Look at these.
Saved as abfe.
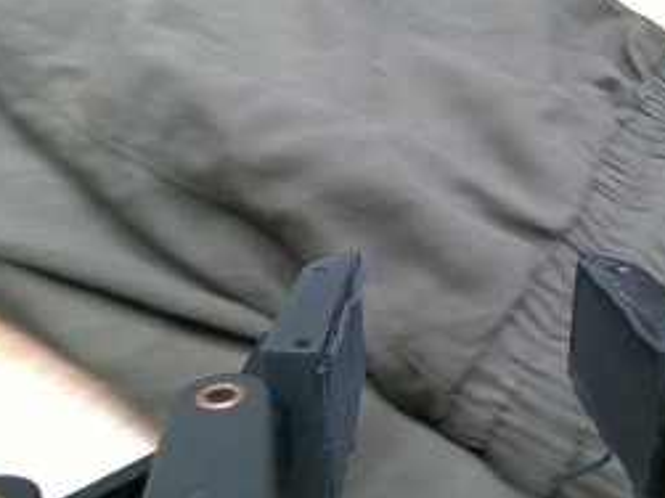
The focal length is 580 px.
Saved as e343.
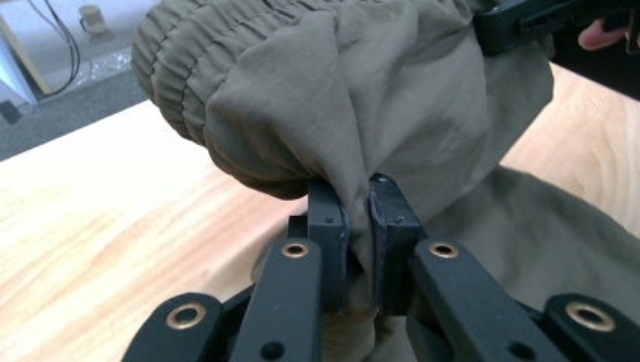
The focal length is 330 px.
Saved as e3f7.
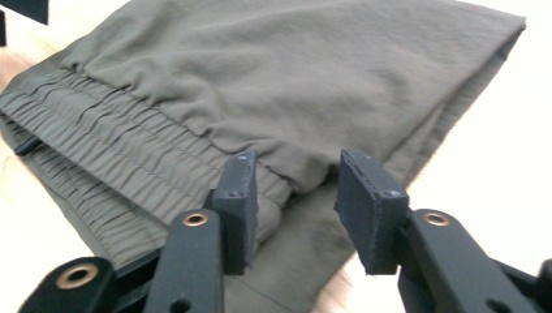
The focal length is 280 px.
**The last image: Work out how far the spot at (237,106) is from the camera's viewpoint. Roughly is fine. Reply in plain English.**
The spot at (237,106) lies at roughly 0.16 meters from the camera.

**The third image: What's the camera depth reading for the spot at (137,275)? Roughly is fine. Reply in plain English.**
The z-distance from the camera to the spot at (137,275) is 0.06 meters.

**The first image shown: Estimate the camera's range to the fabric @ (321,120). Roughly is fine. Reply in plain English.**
The camera sees the fabric @ (321,120) at a depth of 0.15 meters.

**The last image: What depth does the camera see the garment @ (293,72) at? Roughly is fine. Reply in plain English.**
The picture puts the garment @ (293,72) at a depth of 0.18 meters.

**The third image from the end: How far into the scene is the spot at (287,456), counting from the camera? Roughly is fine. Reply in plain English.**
The camera is separated from the spot at (287,456) by 0.07 meters.

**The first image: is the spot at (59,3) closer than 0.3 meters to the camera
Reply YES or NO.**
YES

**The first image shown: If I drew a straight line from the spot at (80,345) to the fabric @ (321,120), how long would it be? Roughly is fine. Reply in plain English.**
Between the spot at (80,345) and the fabric @ (321,120), the distance is 0.08 meters.

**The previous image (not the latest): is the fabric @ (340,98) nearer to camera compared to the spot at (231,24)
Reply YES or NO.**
YES

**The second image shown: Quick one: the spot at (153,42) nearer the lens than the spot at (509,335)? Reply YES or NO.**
NO

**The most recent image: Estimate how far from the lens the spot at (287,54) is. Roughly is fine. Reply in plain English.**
The distance between the lens and the spot at (287,54) is 0.19 meters.

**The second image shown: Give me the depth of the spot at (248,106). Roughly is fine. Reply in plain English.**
The spot at (248,106) lies at roughly 0.09 meters from the camera.

